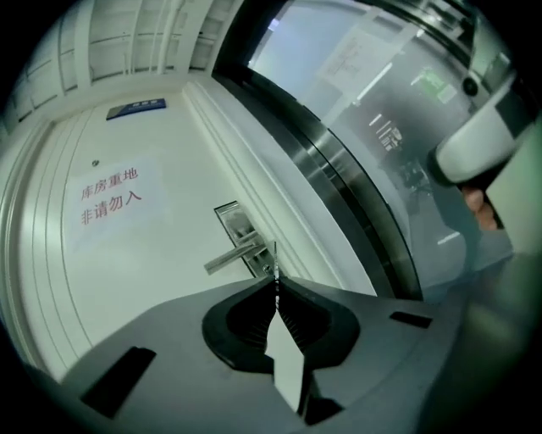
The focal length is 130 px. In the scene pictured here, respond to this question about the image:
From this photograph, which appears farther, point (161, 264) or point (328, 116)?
point (328, 116)

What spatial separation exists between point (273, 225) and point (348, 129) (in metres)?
0.51

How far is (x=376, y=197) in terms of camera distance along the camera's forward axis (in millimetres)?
442

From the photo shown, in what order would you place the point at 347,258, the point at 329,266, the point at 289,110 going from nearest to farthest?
the point at 329,266, the point at 347,258, the point at 289,110

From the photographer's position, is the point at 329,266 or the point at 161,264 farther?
the point at 329,266

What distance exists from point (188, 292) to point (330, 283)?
1.159ft

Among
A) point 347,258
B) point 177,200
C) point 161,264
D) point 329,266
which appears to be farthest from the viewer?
point 347,258

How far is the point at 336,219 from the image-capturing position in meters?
0.49

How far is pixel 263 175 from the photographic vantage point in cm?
37.6

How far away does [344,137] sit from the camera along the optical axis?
1.489 feet

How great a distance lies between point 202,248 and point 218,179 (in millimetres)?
203

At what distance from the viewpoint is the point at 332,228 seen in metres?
0.46

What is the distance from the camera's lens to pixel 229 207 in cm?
32.7

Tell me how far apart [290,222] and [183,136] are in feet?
1.53

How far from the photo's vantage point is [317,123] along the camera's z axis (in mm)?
497

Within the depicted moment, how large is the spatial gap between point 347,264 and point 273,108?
0.82 meters

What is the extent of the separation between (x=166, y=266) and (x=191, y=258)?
0.06m

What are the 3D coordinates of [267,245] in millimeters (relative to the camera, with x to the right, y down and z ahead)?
(-13, 78, 331)

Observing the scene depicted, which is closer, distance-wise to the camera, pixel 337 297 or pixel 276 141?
pixel 337 297

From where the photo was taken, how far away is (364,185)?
18.12 inches

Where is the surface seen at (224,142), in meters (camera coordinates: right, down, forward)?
(-0.158, -0.245, 0.381)

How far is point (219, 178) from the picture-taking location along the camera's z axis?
0.35 meters

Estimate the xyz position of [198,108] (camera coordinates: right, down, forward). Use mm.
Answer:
(-318, -464, 411)
